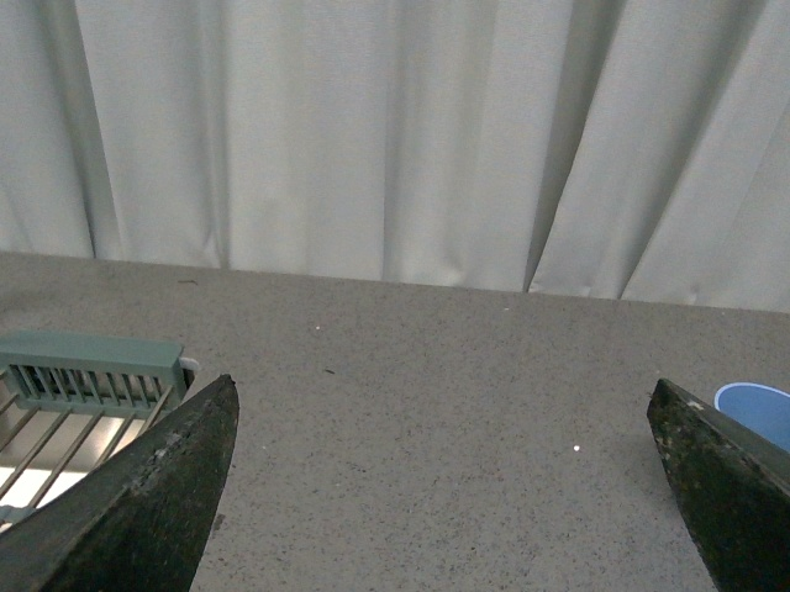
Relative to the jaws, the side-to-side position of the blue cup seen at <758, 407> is 28.0 centimeters to the right.
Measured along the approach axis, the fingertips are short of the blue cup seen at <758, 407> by 21.6 centimeters.
